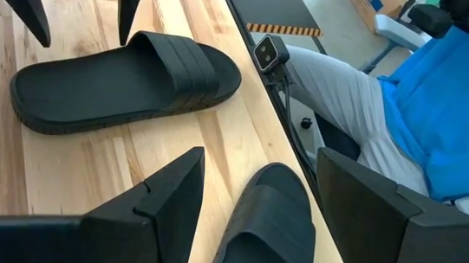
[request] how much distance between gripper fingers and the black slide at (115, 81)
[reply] About 25.5 centimeters.
